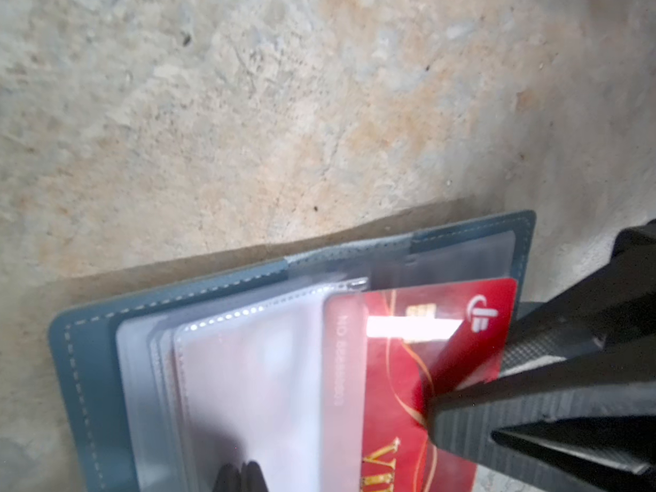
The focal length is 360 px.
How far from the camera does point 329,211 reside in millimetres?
107

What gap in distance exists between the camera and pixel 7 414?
0.201 feet

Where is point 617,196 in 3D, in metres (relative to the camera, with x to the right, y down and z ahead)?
(0.133, -0.020, 0.215)

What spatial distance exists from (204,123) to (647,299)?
0.419ft

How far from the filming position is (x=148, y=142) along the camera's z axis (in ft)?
0.237

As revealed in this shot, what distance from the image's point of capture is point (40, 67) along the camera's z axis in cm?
5.8

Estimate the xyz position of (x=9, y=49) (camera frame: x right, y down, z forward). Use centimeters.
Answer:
(-5.6, -3.3, 5.5)

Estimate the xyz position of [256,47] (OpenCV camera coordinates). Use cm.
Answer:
(-1.7, -4.3, 8.4)

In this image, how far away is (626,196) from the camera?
221 millimetres

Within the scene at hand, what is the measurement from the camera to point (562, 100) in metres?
0.166

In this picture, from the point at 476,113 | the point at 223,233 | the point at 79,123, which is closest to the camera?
the point at 79,123

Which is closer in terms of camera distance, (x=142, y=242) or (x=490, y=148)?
(x=142, y=242)

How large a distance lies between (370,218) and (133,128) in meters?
0.072

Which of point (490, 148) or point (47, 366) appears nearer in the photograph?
point (47, 366)

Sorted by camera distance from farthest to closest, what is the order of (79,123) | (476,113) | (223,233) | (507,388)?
(476,113)
(507,388)
(223,233)
(79,123)

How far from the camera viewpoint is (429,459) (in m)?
0.122

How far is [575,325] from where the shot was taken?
0.124 meters

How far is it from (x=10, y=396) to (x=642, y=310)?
0.166 meters

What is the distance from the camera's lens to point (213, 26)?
0.077 m

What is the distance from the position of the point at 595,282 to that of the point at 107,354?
140mm

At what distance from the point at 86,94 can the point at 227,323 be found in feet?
0.181

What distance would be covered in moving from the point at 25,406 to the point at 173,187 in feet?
0.187

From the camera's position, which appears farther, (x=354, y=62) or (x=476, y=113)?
(x=476, y=113)
